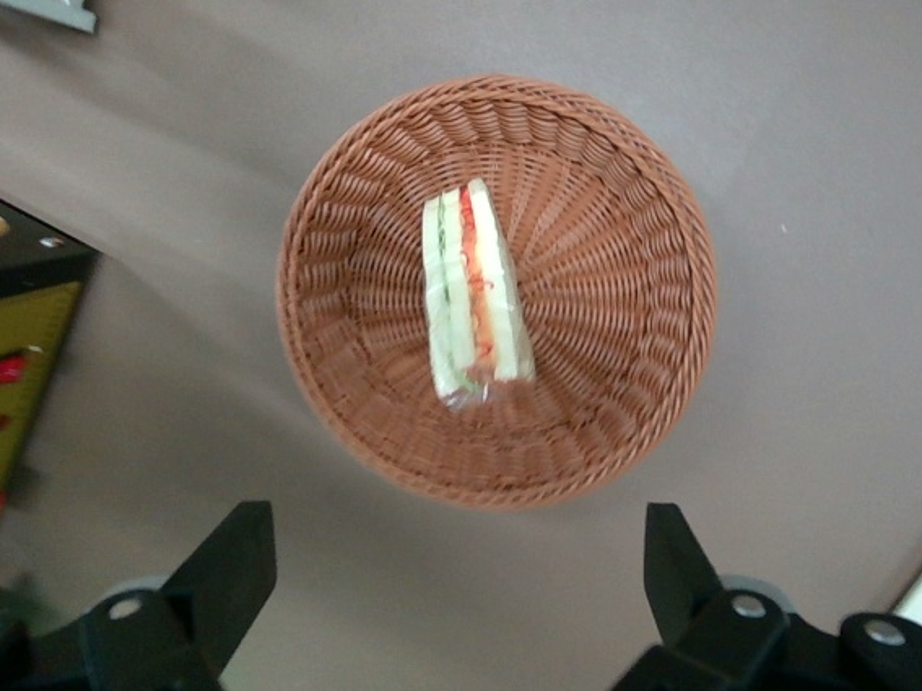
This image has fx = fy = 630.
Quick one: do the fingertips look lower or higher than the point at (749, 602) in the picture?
higher
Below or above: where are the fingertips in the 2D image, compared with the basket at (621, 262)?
below
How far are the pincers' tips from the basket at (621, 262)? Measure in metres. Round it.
0.31 metres
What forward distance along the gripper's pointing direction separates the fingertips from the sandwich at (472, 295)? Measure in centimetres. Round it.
22 centimetres
